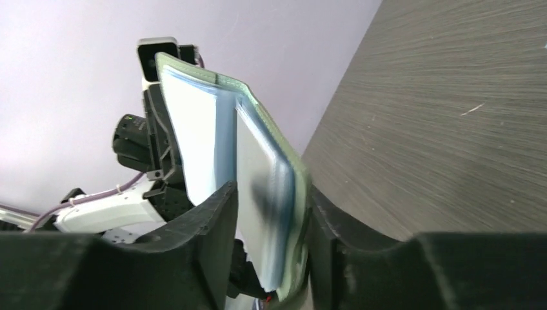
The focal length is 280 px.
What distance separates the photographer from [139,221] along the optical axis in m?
0.42

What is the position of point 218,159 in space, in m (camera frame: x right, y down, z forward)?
(-0.033, 0.002, 0.163)

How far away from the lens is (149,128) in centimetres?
28.7

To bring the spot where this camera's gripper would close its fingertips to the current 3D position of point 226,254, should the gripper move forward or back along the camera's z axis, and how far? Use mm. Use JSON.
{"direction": "back", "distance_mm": 43}

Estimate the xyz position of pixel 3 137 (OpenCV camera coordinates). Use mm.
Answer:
(-689, -46, 701)

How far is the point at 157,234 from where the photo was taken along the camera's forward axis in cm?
7.7

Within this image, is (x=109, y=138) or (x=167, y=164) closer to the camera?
(x=167, y=164)

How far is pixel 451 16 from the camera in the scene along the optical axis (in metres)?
0.39

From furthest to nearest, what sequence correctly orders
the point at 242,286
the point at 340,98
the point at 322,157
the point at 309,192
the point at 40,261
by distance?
1. the point at 340,98
2. the point at 322,157
3. the point at 242,286
4. the point at 309,192
5. the point at 40,261

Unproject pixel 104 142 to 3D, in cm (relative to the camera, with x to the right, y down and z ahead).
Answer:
(-45.0, -3.6, 72.9)

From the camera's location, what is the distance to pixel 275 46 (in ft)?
2.34

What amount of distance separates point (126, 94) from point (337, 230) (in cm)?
75.9

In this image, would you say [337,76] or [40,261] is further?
[337,76]

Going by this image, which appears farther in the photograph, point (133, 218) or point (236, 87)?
point (133, 218)

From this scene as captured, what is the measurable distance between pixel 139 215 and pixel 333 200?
0.32m

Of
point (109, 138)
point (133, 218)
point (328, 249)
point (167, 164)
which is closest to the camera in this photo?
point (328, 249)

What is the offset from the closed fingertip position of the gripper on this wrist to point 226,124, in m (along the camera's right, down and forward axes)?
(-0.024, -0.034, 0.003)

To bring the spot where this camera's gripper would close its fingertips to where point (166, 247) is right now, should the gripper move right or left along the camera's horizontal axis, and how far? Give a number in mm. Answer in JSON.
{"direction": "left", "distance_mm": 21}

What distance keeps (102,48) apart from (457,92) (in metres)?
0.74

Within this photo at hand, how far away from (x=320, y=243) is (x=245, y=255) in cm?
47.9

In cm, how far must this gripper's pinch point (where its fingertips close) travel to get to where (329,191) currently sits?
38.6

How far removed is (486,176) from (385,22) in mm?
461

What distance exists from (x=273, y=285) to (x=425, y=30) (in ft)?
1.53

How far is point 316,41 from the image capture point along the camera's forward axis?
28.38 inches

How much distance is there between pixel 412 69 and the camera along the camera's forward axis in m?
0.43

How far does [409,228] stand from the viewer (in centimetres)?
31.1

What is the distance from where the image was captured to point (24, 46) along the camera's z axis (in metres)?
0.65
